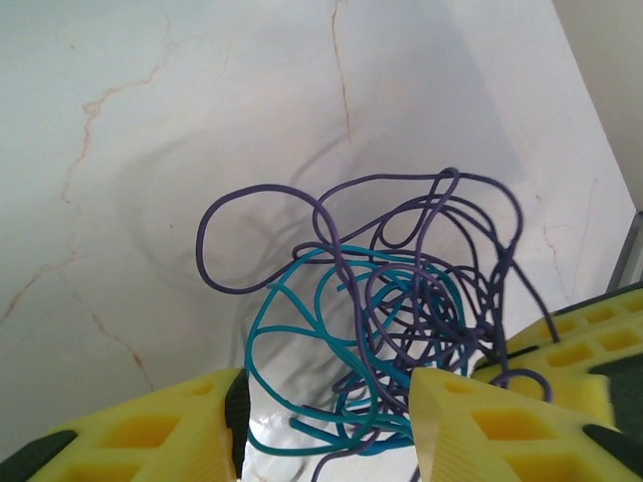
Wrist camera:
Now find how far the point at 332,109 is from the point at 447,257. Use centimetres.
It comes to 10cm.
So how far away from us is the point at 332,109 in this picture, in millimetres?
It's roughly 175mm from the lens.
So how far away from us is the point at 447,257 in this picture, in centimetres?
Its depth is about 21cm.
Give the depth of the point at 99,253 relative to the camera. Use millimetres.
113mm, roughly.
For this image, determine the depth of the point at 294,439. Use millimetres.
140mm.
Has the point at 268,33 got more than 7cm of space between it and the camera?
yes
